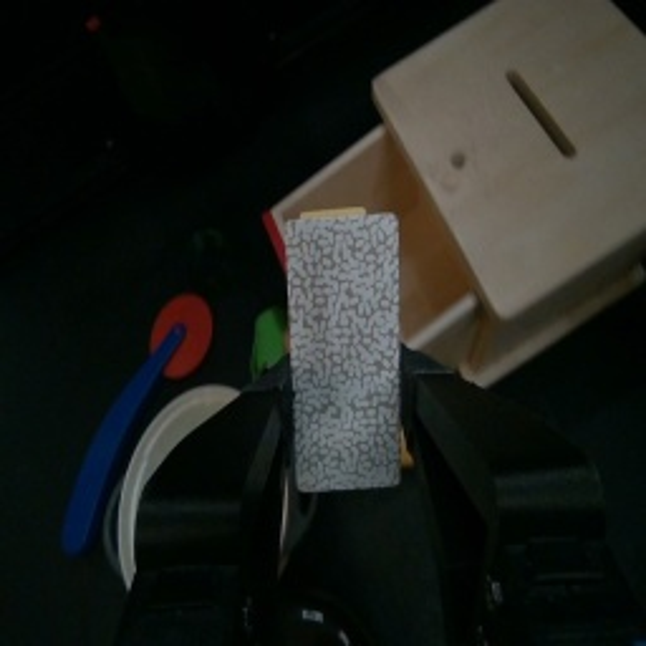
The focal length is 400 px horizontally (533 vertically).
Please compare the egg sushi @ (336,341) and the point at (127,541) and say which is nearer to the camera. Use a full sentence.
Depth-wise, of the egg sushi @ (336,341) and the point at (127,541), the nearer is the egg sushi @ (336,341).
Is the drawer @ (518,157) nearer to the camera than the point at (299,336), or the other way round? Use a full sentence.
Between the drawer @ (518,157) and the point at (299,336), the nearer to the camera turns out to be the point at (299,336).
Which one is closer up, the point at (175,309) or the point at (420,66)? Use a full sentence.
The point at (175,309) and the point at (420,66) differ in depth, and the closer of them is the point at (420,66).
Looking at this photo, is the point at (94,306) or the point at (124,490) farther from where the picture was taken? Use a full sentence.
Looking at the point at (94,306) and the point at (124,490), the one further back is the point at (94,306).
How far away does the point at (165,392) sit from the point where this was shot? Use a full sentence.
Looking through the camera, the point at (165,392) is about 34.0 centimeters away.
